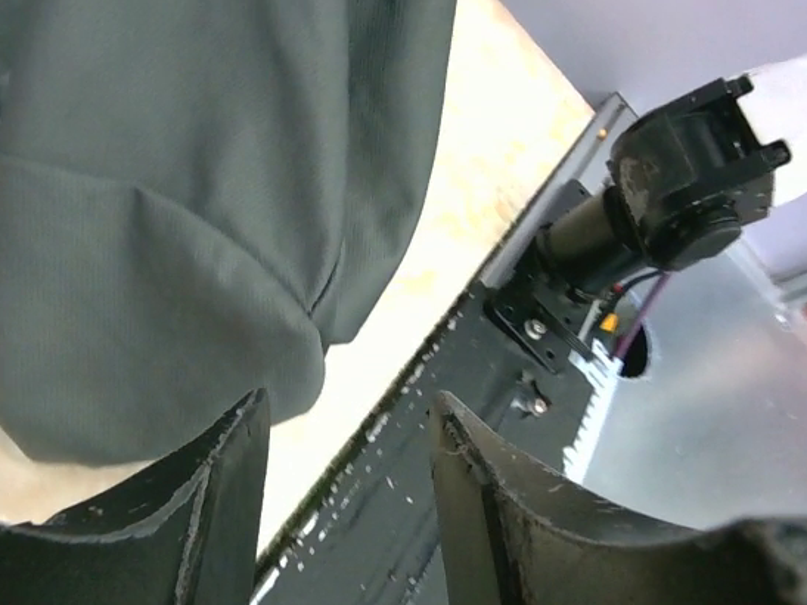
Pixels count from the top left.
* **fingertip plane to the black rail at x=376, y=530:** 2.4cm
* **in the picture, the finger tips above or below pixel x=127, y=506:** above
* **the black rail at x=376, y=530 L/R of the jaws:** right
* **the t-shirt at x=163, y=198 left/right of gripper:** left
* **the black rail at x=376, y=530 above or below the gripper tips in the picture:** below
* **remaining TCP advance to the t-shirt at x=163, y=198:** 5.3cm
